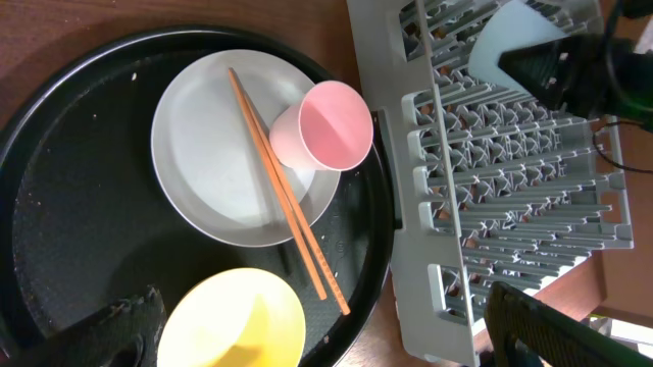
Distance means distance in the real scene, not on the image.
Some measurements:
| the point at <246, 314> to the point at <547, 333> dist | 0.289 m. |
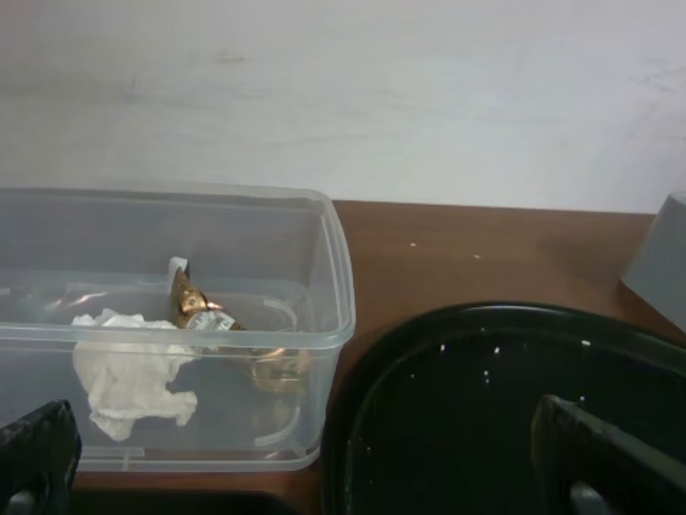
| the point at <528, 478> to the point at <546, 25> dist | 0.511 m. |
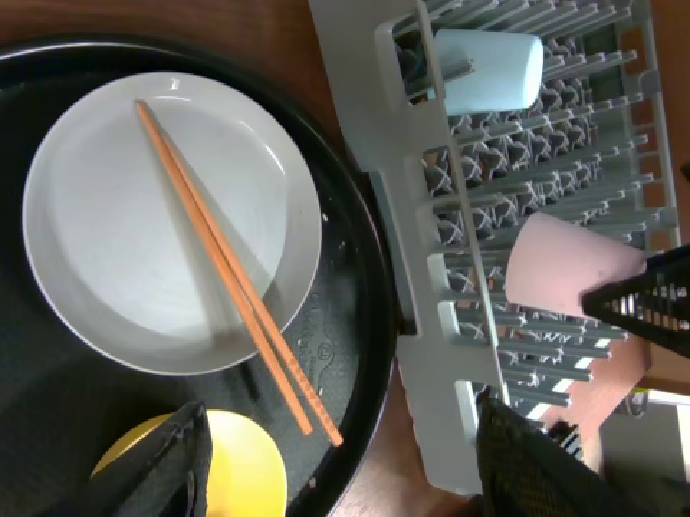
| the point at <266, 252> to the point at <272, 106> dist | 0.105 m. |
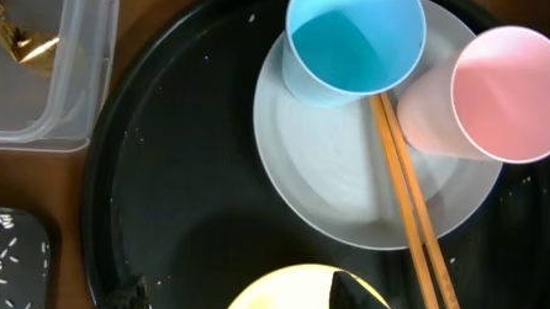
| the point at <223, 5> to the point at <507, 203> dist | 0.263 m. |
